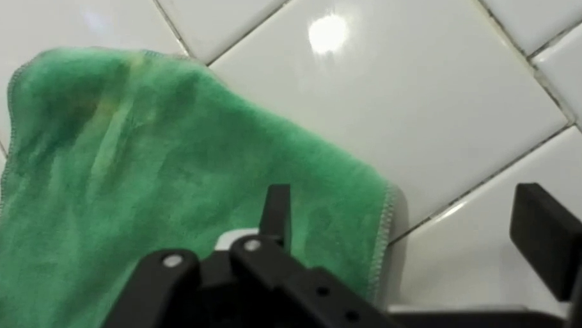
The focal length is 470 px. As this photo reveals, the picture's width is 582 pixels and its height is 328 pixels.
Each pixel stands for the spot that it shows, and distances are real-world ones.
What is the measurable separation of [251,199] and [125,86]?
0.276ft

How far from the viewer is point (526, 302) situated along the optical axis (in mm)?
178

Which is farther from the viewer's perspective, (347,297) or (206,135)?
(206,135)

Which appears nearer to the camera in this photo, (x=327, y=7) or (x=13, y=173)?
(x=327, y=7)

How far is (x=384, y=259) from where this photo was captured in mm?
195

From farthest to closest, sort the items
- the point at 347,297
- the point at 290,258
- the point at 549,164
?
1. the point at 549,164
2. the point at 290,258
3. the point at 347,297

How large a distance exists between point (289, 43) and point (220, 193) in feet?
0.24

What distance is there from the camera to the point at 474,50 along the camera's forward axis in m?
0.18

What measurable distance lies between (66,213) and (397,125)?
0.17 meters

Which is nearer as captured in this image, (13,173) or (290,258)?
(290,258)

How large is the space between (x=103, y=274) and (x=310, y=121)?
0.415 feet

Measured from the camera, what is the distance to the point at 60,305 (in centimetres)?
24.0

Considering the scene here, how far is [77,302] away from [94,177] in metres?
0.06

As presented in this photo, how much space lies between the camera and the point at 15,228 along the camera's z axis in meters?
0.25

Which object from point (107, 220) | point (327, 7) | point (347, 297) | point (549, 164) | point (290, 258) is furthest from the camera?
point (107, 220)

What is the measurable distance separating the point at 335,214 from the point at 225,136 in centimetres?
6.2

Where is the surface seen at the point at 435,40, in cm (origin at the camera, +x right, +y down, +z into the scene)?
(6.0, -5.1, 18.8)

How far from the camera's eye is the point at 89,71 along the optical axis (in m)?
0.23

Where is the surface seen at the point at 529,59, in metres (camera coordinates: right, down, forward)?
(0.093, -0.041, 0.177)

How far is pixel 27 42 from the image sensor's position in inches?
9.96

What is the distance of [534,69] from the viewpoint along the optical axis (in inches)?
6.96

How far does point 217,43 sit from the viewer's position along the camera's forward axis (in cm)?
21.9

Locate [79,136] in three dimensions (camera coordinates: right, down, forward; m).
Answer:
(-0.104, -0.014, 0.237)
